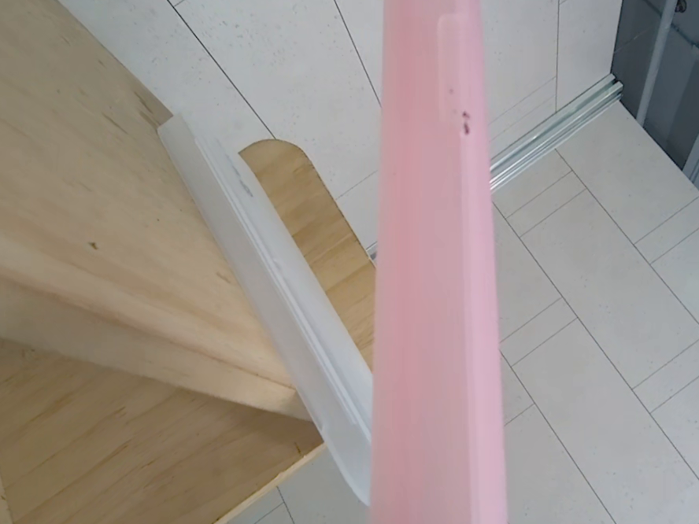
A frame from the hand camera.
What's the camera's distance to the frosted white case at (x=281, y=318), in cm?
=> It's roughly 24 cm from the lens.
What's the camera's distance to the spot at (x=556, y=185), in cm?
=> It's roughly 80 cm from the lens.
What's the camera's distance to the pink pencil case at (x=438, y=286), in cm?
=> It's roughly 9 cm from the lens.
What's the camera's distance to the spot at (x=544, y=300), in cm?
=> It's roughly 75 cm from the lens.
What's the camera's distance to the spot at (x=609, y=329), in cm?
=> It's roughly 71 cm from the lens.
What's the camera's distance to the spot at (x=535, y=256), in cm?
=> It's roughly 78 cm from the lens.
